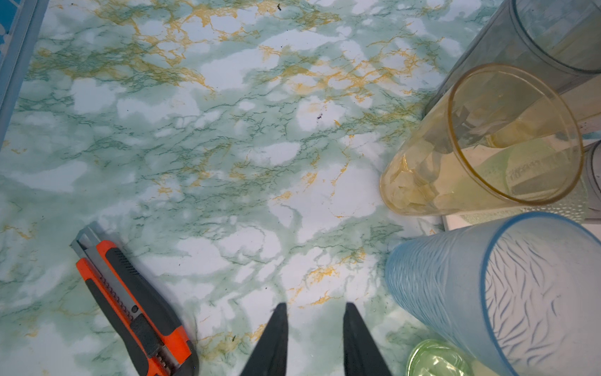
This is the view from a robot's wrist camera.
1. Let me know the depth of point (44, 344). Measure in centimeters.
21.8
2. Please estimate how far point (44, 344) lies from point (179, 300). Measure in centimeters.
10.6
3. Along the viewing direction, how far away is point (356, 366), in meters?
0.067
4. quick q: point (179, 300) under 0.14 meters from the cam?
no
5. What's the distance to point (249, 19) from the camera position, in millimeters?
302
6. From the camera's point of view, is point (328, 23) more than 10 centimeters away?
yes
